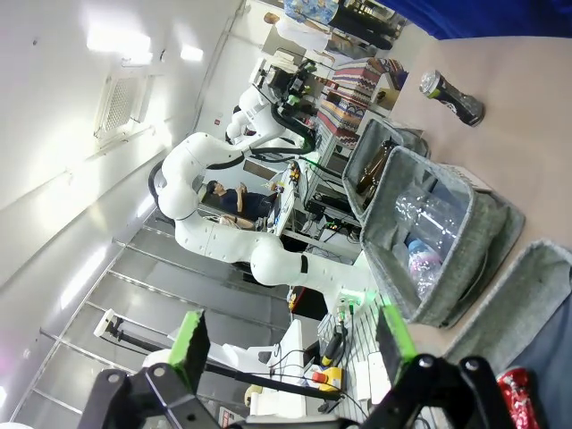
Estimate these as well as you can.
From the camera, how far is the point at (172, 63)?
3.40 meters
Depth of the point at (505, 211) from the viewer?
0.38 meters
2 meters — is the point at (321, 34) closer than that to the camera?
No
By how much does the camera's distance to the point at (20, 175) exceed its distance to the point at (240, 379)?
0.99 meters
In this picture, how far from the camera is the point at (50, 357)?
2.19 meters
Along the viewing direction, how far away is the point at (77, 250)?
2.83 meters
What's the distance between the point at (20, 175) and the point at (172, 63)?
2.39 meters
